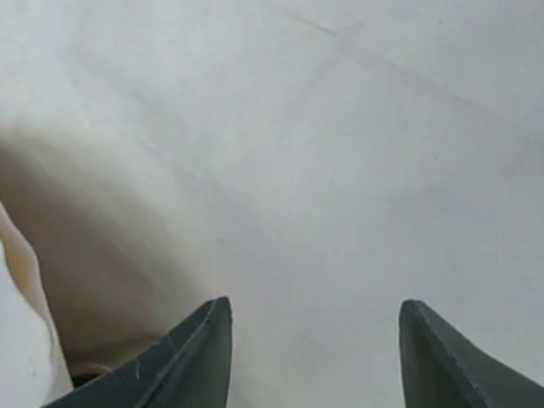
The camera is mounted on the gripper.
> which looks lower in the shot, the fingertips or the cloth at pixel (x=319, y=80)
The fingertips
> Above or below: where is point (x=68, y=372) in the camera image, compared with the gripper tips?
Below
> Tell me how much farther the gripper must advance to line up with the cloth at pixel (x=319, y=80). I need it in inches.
4.6
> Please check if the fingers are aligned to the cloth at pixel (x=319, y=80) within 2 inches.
Yes
